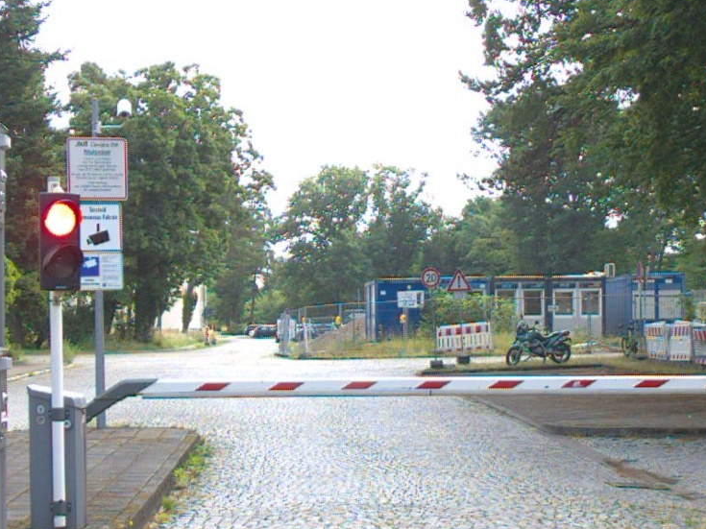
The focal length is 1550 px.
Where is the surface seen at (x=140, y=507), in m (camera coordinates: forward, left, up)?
(11.24, 1.55, -1.69)

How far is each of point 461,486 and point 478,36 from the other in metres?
35.2

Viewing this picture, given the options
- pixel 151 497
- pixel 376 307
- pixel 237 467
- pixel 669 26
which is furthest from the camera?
pixel 376 307

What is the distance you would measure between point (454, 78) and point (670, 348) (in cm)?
1323

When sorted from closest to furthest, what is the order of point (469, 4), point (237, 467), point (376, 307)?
point (237, 467) < point (469, 4) < point (376, 307)

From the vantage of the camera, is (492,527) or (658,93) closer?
(492,527)

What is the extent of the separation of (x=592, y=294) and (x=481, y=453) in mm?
39206

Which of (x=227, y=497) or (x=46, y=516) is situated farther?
(x=227, y=497)

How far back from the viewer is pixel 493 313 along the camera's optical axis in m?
57.8

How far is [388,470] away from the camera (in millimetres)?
16019

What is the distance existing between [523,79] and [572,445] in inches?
1447

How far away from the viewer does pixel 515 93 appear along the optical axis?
172 ft

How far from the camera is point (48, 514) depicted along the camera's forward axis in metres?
10.0

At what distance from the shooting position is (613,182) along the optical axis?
4535 centimetres

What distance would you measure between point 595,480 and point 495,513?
12.0 feet

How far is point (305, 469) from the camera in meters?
16.0

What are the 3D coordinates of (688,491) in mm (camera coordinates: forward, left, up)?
(14943, -3227, -2080)

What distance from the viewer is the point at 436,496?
13371mm

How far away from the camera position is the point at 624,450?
19735 mm

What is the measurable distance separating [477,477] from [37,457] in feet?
20.8

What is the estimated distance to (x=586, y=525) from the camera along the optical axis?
1137 centimetres

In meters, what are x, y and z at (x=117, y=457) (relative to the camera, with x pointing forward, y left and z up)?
(15.39, 2.35, -1.83)

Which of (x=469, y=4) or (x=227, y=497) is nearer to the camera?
(x=227, y=497)
